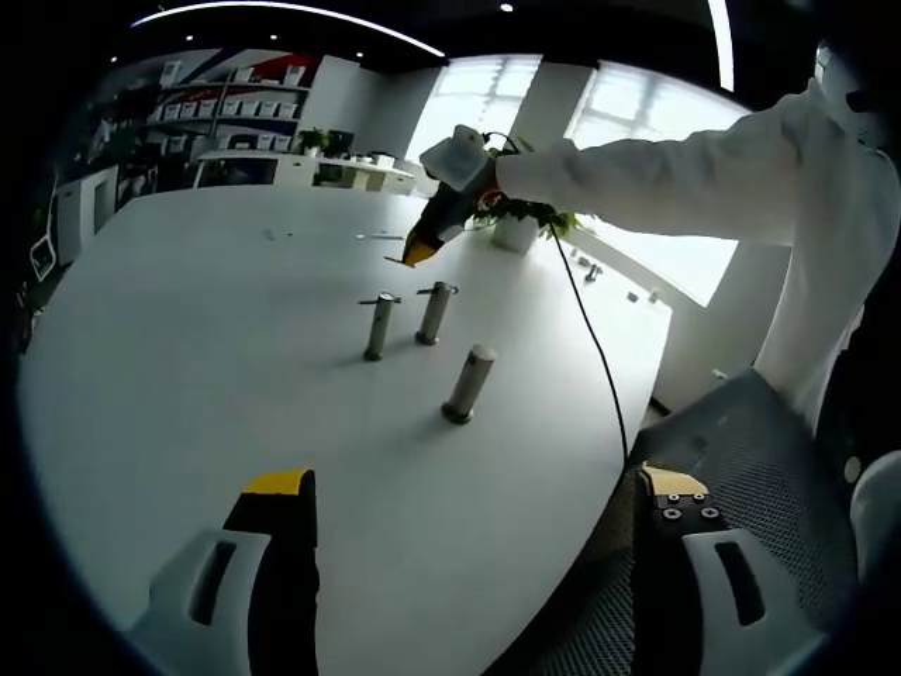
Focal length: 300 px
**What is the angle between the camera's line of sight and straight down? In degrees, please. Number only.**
60

